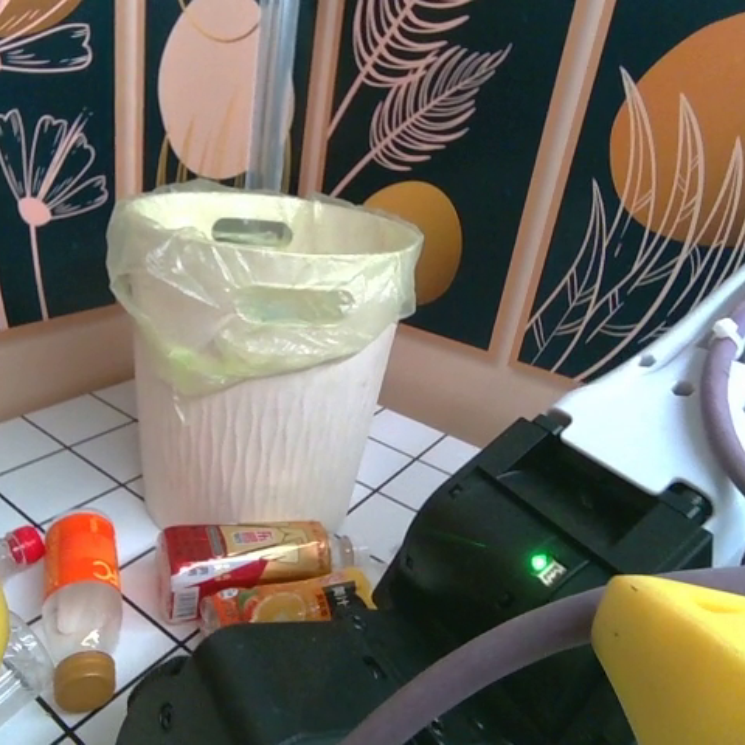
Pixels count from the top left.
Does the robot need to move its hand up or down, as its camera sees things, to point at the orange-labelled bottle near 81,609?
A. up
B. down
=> B.
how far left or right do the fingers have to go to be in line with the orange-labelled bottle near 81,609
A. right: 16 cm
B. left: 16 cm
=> B.
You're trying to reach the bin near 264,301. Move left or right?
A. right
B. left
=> B.
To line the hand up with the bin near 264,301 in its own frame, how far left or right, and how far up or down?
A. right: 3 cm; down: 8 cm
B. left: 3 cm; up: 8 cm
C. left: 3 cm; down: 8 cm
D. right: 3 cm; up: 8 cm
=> C.
